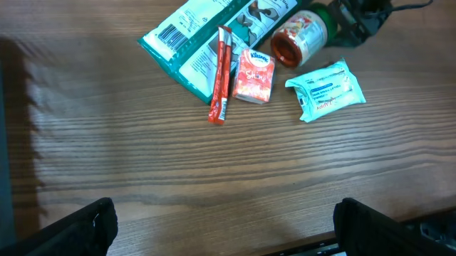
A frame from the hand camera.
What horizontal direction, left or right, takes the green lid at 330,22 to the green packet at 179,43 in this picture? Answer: Left
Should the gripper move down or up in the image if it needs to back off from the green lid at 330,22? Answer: Down
